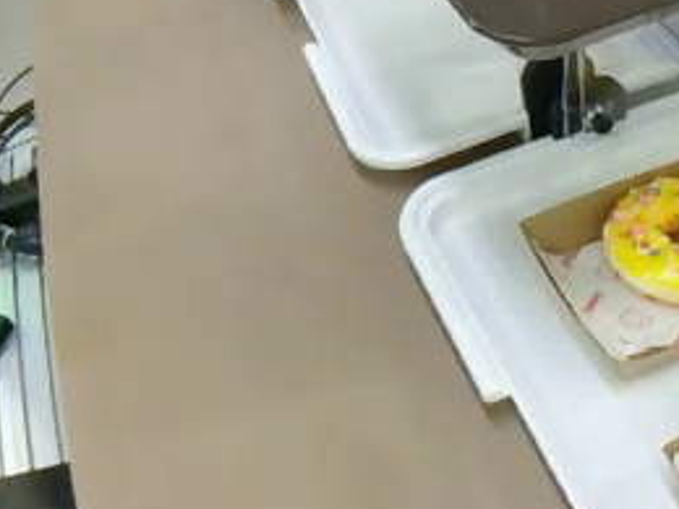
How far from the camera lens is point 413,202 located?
62.6 centimetres

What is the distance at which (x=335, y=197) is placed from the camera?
68.2 cm

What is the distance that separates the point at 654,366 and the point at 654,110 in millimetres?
217

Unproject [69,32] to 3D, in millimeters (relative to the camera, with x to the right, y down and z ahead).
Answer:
(-279, -223, 926)

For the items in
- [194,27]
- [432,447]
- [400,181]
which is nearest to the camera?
[432,447]

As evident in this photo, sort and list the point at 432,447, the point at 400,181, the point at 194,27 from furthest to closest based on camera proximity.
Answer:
the point at 194,27 → the point at 400,181 → the point at 432,447

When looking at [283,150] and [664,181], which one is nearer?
[664,181]

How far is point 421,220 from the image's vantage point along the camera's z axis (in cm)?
61.8

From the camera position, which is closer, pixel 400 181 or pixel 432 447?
pixel 432 447

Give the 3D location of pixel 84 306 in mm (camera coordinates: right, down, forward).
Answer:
(-185, 36, 671)

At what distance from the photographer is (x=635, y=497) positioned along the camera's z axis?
47.4 centimetres

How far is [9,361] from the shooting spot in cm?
85.6

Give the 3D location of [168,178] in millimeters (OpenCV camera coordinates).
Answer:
(-136, -59, 740)

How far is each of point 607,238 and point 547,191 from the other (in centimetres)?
6.7

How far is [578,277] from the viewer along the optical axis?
57.5 centimetres

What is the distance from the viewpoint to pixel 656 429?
496 mm

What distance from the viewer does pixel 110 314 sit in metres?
0.660

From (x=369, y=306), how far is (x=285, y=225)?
0.103 meters

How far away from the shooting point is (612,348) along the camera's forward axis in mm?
533

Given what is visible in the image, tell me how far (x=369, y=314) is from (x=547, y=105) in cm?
18.7

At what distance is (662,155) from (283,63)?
1.111 ft

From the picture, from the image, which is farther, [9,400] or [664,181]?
[9,400]

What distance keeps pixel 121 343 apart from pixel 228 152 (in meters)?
0.183
